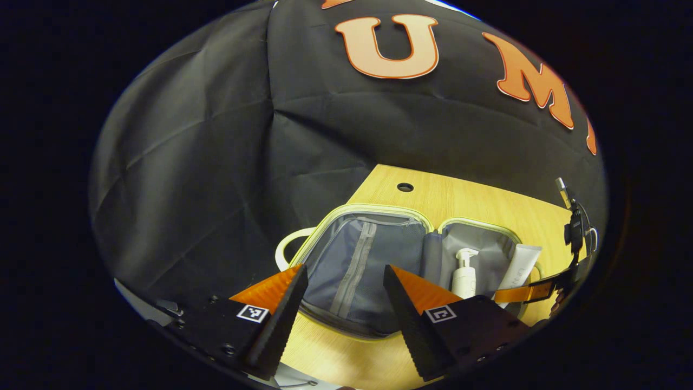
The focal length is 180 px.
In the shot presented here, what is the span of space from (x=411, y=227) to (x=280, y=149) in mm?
614

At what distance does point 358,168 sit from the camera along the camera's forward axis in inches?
28.58

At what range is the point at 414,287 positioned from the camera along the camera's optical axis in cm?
9.8

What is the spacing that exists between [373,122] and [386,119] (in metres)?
0.050

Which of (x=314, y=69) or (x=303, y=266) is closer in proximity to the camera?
(x=303, y=266)

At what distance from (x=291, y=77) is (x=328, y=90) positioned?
178mm

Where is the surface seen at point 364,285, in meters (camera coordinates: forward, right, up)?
(0.253, 0.031, -0.170)

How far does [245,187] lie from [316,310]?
59.1cm

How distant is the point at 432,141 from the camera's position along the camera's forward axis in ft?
1.633

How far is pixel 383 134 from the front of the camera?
0.560 meters

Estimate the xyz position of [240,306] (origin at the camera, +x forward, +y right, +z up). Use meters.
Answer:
(0.060, -0.057, -0.066)

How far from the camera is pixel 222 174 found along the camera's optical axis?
50.4 cm

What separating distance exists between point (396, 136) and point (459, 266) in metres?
0.489

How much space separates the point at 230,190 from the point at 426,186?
0.725m

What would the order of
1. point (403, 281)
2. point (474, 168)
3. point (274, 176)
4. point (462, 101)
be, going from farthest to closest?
point (274, 176), point (474, 168), point (462, 101), point (403, 281)

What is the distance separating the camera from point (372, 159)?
2.221 ft

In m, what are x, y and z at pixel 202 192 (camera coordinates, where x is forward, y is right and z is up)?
(0.447, -0.504, 0.019)

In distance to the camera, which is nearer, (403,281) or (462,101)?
(403,281)

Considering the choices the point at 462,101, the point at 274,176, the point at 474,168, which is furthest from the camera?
the point at 274,176

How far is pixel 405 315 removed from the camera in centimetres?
7.2

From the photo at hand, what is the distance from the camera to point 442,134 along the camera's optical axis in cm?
46.1

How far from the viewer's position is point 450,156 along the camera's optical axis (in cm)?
50.6

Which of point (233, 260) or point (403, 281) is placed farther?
point (233, 260)
